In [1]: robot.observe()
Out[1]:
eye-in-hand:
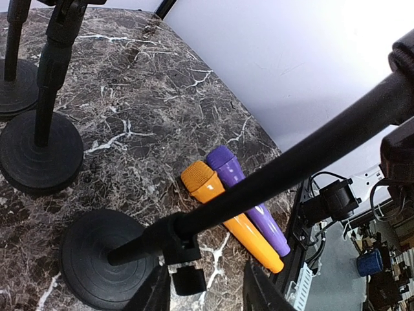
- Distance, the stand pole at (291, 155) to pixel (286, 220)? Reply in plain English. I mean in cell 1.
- distance from the stand pole at (291, 155) to pixel (286, 220) is roughly 43.6 centimeters
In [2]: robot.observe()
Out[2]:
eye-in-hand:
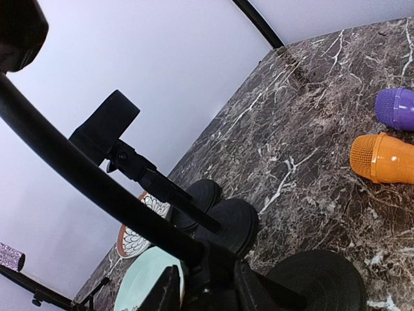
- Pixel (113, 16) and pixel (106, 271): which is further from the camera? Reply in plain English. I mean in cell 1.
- Out of pixel (113, 16) and pixel (106, 271), the one further from the camera is pixel (113, 16).
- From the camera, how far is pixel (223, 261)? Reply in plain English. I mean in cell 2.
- From where the picture was taken, pixel (223, 261) is about 8.8 centimeters away.
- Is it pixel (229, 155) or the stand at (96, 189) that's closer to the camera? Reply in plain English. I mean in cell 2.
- Looking at pixel (229, 155) and the stand at (96, 189), the camera sits closer to the stand at (96, 189).
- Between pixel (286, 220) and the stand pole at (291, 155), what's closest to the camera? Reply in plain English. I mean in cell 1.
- Out of pixel (286, 220) and the stand pole at (291, 155), closest to the camera is the stand pole at (291, 155).
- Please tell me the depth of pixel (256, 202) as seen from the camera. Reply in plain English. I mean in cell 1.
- Along the camera's viewing axis, pixel (256, 202) is 8.2 centimeters out.
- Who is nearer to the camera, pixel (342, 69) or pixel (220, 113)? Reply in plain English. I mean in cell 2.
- In the comparison between pixel (342, 69) and pixel (220, 113), the closer to the camera is pixel (342, 69).
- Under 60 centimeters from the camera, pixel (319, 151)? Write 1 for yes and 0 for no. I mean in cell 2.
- 1
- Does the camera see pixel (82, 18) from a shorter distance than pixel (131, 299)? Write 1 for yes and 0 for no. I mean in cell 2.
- 0
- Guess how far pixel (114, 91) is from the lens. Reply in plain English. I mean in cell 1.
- The distance between the lens and pixel (114, 91) is 33.8 centimeters.
